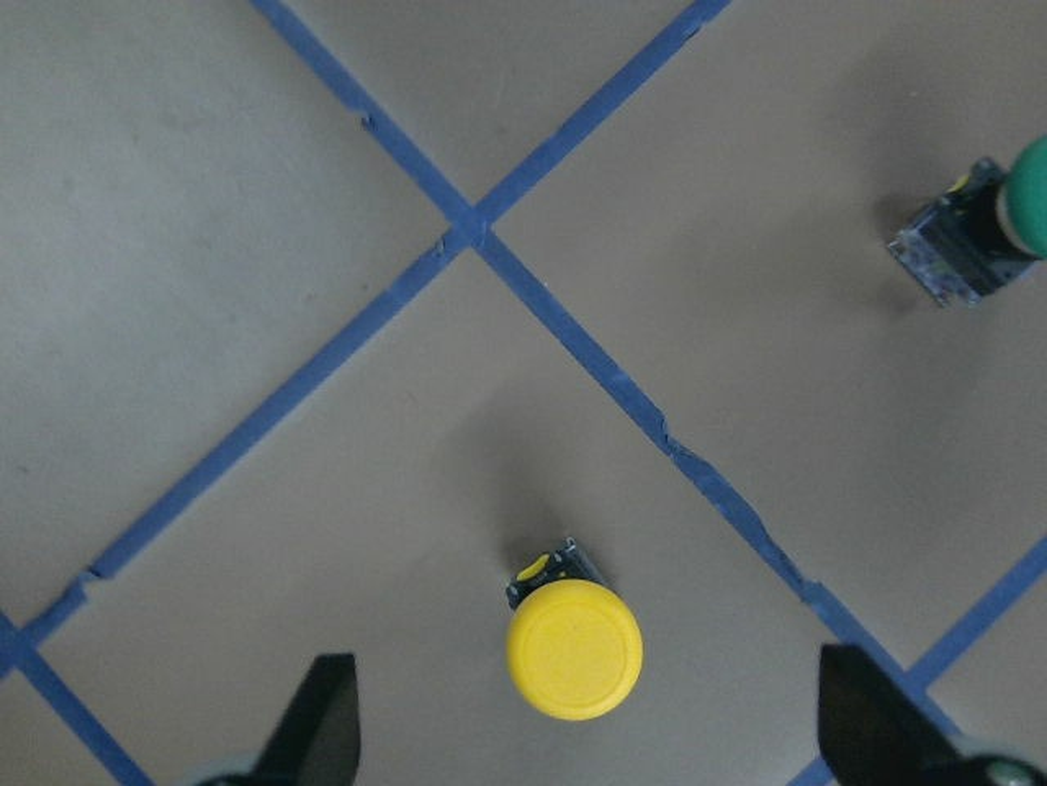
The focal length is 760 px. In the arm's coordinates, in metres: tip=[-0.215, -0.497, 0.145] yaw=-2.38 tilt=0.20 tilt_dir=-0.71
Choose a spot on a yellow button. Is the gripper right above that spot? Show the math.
Yellow button: pixel (573, 652)
Spot straight below the gripper: (571, 599)
Gap right in the image ≈ 0.000 m
Gap up in the image ≈ -0.016 m
Image right, in the arm's axes = (cos(yaw), sin(yaw)) = (cos(-2.38), sin(-2.38)) = (-0.724, -0.690)
Image up, in the arm's axes = (-sin(yaw), cos(yaw)) = (0.690, -0.724)
Move = gap right * image right + gap up * image up = 0.000 * (-0.724, -0.690) + (-0.016) * (0.690, -0.724) = (-0.011, 0.012) m
Target = tip + move = (-0.215, -0.497) + (-0.011, 0.012) = (-0.226, -0.485) m
Length of the move = sqrt((-0.011)^2 + 0.012^2) = 0.016 m
Lined up (within 0.02 m)? 0.016 < 0.02, so yes
